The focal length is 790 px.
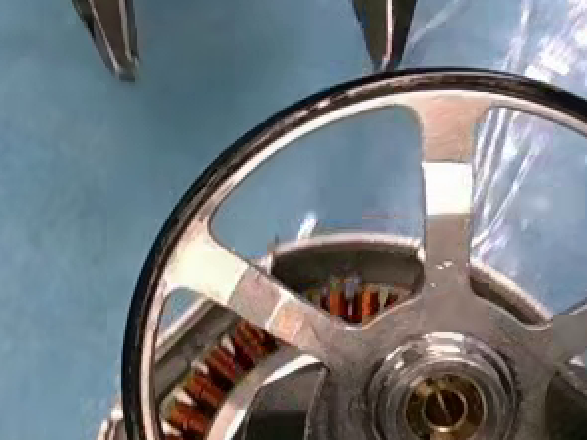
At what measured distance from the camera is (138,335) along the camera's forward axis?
0.324ft

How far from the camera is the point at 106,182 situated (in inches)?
8.21

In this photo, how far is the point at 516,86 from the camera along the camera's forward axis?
95mm

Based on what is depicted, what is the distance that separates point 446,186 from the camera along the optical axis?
0.095 metres

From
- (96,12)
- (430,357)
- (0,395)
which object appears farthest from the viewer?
(0,395)

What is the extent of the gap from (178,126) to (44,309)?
0.192ft

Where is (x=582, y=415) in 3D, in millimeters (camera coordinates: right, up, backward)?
(31, -21, -80)

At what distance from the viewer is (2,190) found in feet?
0.684

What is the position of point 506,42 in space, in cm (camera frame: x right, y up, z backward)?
(6.0, 4.9, -22.3)

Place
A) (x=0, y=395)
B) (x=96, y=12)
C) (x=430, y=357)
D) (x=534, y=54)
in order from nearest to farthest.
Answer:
(x=430, y=357) < (x=96, y=12) < (x=0, y=395) < (x=534, y=54)

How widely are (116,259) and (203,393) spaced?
0.253 ft

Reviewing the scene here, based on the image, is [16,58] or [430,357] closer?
[430,357]

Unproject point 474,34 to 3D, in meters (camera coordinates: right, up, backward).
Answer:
(0.052, 0.052, -0.225)

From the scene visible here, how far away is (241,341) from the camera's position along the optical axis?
0.131m

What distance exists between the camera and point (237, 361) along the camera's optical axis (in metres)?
0.132

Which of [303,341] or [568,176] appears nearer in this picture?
[303,341]

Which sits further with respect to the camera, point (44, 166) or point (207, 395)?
point (44, 166)

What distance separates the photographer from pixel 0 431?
18.3 cm

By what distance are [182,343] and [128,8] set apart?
2.13 inches

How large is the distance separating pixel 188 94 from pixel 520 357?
0.145 metres

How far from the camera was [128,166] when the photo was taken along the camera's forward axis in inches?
8.28

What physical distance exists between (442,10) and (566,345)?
0.155 m

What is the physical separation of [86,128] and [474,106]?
0.142 meters
